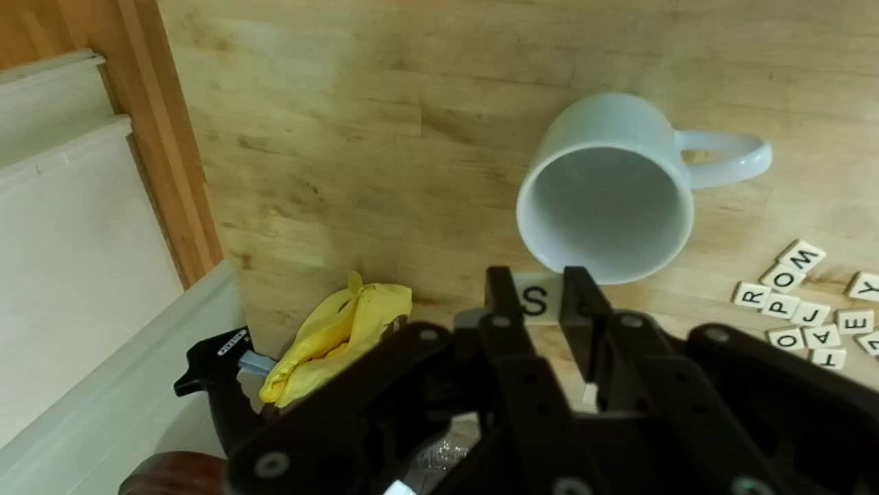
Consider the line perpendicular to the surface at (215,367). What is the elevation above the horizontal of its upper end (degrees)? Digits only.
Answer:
3
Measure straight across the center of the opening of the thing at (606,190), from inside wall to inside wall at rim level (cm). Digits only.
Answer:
7.3
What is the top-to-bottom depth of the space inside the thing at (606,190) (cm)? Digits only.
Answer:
8.9
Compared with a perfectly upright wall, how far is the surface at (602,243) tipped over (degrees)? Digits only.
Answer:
6
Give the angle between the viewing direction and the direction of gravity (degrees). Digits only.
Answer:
38
